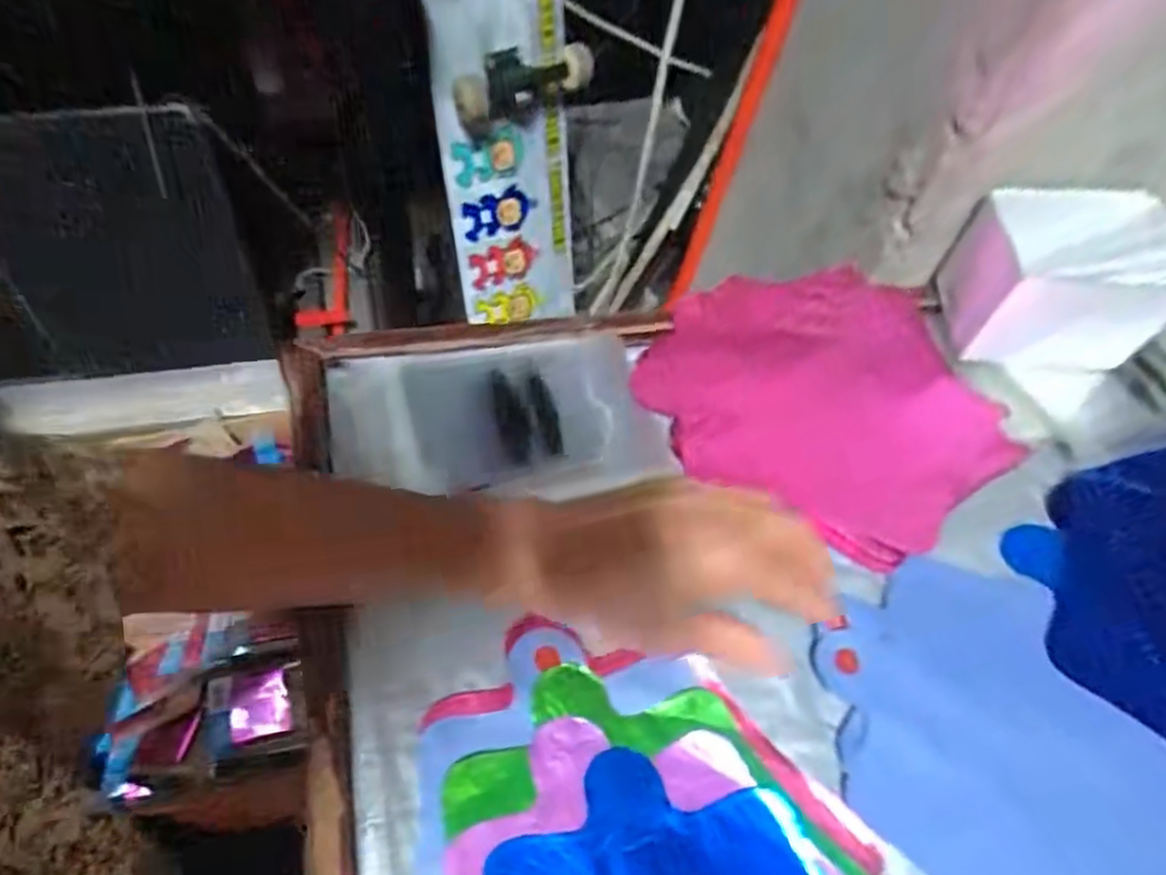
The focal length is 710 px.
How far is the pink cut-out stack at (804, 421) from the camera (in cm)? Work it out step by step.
Endpoints: (684, 299), (929, 551)
Actual size ~ 25.7 cm
Size in pixels = sqrt((929 - 684)**2 + (551 - 299)**2) = 351 px
Distance = focal length * actual size / size in pixels = 710 * 25.7 / 351 = 52.0 cm
